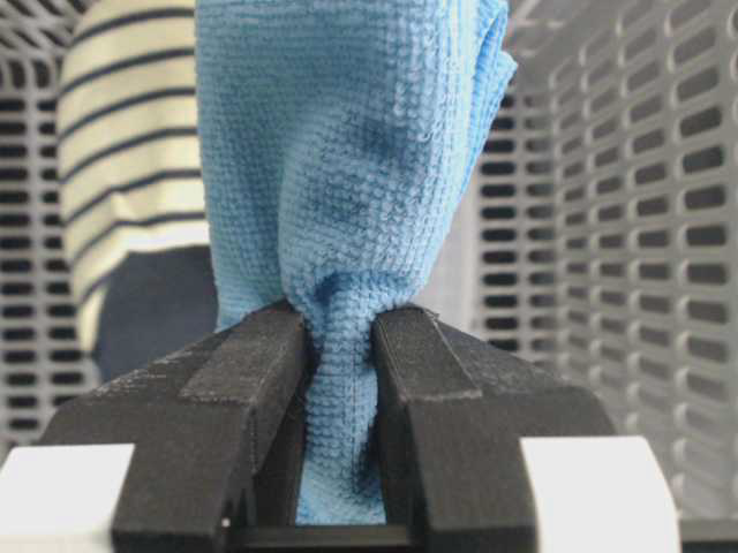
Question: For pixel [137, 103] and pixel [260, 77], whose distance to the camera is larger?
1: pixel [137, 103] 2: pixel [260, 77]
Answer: 1

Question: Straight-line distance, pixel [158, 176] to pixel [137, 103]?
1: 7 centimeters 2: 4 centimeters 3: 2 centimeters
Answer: 2

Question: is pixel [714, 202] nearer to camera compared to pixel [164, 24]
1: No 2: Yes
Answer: 2

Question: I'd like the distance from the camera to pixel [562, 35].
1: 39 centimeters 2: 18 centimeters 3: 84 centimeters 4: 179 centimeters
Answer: 1

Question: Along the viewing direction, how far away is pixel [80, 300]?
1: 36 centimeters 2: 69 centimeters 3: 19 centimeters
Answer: 1

